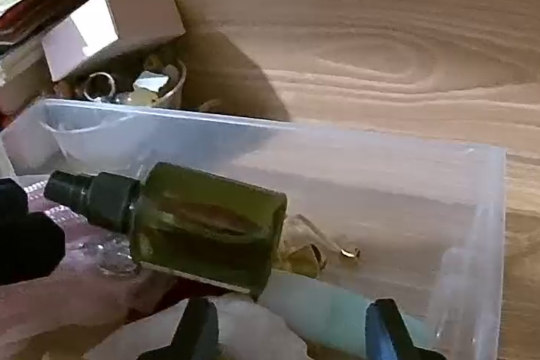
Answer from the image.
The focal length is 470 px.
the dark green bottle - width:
3.8 cm
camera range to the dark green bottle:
15.9 cm
